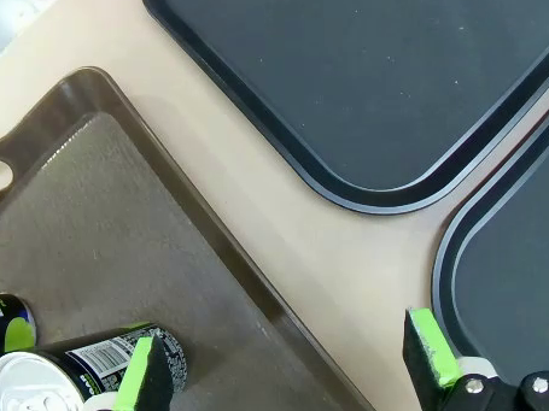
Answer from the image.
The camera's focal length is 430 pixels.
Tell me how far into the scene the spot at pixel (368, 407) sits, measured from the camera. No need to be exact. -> 215 mm
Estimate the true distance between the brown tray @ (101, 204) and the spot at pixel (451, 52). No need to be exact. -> 241 mm
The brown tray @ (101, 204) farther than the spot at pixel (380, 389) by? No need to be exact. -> 35 mm
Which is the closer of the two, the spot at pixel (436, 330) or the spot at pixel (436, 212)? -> The spot at pixel (436, 330)
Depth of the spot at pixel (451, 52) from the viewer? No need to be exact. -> 245 mm
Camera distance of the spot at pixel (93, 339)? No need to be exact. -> 177 mm
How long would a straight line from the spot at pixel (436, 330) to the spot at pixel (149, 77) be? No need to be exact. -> 234 mm
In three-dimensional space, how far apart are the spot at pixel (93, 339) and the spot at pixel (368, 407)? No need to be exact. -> 146 mm
